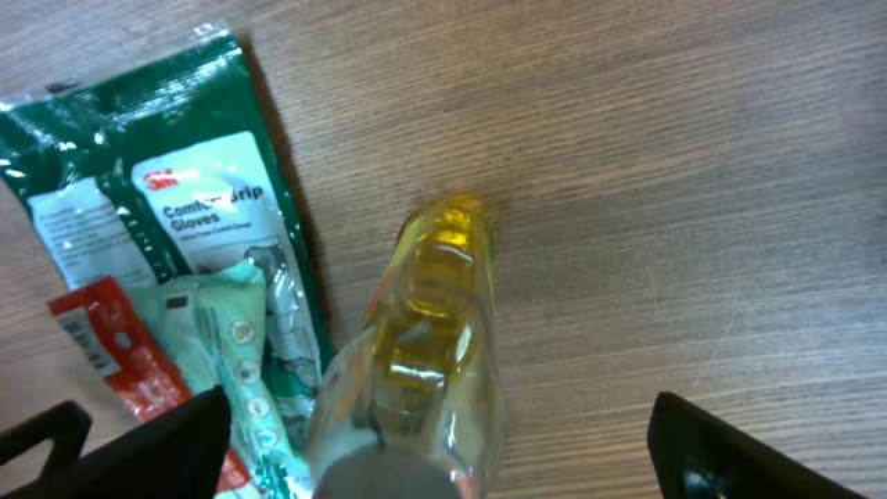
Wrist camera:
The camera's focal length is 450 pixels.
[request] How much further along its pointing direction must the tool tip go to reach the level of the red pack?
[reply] I'd say 0.090 m.
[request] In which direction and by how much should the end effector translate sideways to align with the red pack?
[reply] Roughly 0.149 m left for the red pack.
